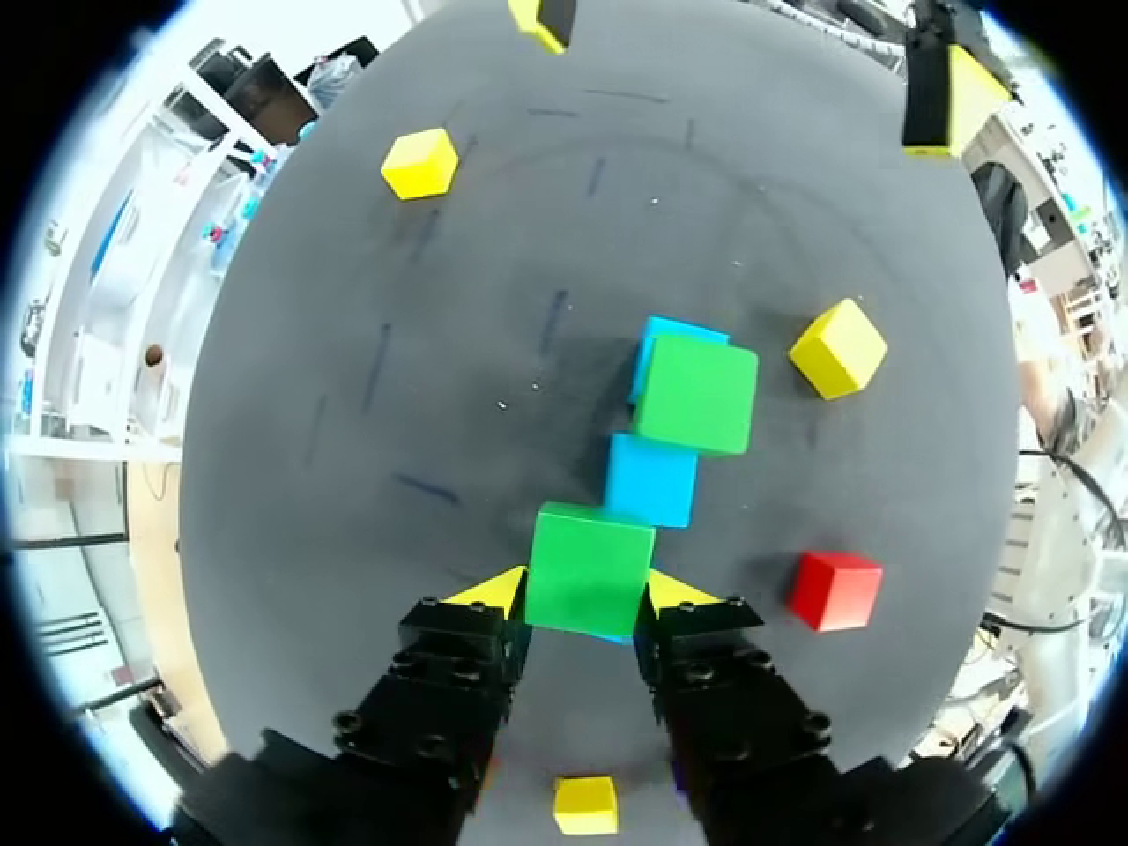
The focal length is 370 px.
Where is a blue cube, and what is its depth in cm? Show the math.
Position in the image: (653, 476)
Endpoints: (609, 476), (693, 486)
Size in the image = √((693 - 609)² + (486 - 476)²) = 85 px
Physical size ≈ 2.9 cm
Distance from the camera = focal length × physical size / size in the image = 370 × 2.9 / 85 = 12.6 cm
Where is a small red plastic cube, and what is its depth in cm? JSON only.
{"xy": [836, 586], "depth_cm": 11.6}
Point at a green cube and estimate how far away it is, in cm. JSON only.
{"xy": [589, 563], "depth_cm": 8.8}
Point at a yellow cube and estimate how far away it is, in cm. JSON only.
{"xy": [839, 351], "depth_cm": 12.2}
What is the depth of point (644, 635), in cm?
8.0
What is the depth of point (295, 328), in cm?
17.0
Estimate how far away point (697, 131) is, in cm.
16.6
